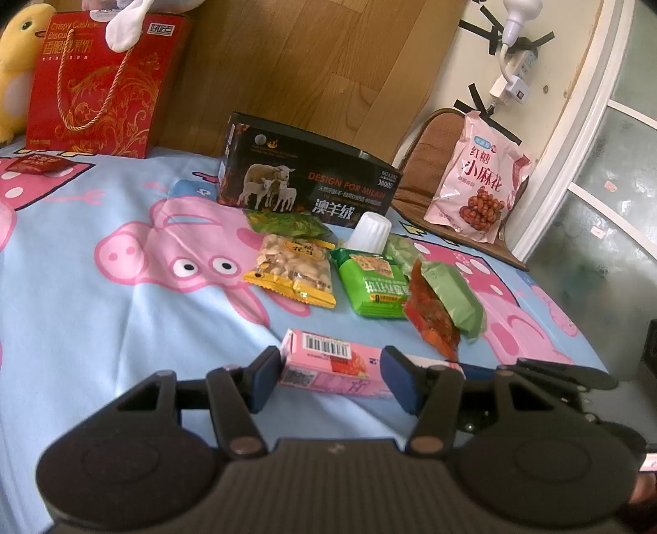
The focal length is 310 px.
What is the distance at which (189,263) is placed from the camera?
0.192 metres

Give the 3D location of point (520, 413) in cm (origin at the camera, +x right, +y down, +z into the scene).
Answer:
(4.8, 3.4, 6.4)

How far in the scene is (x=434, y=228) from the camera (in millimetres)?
506

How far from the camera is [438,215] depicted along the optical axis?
55.1cm

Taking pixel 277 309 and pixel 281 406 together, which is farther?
pixel 277 309

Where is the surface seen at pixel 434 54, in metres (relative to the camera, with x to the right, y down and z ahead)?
(0.174, -0.402, 0.407)

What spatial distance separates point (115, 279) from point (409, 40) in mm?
533

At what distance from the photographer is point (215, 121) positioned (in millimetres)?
411

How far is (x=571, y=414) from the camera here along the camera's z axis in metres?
0.056

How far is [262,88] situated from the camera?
40.2 cm

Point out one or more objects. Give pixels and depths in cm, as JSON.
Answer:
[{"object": "dark green packet", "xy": [288, 222], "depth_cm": 26.5}, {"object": "brown cushion", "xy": [431, 164], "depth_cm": 55.6}]

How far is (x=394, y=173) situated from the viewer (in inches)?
13.29

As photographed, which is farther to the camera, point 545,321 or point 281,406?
point 545,321

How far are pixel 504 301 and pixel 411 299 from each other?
0.764ft

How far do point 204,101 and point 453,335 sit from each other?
469mm

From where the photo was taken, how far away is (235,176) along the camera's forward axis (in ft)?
0.893

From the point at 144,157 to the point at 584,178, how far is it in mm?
898

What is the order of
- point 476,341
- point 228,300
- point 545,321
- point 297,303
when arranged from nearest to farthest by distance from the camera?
point 228,300 → point 297,303 → point 476,341 → point 545,321
